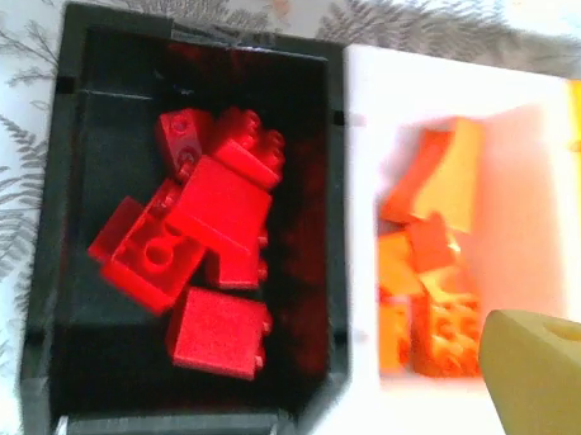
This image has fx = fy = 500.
* **the red bricks observed depth (centimeters):** 21
* **gripper advance to level with the black bin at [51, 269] (centimeters):** 7
* **the red bricks left or right of hand:** left
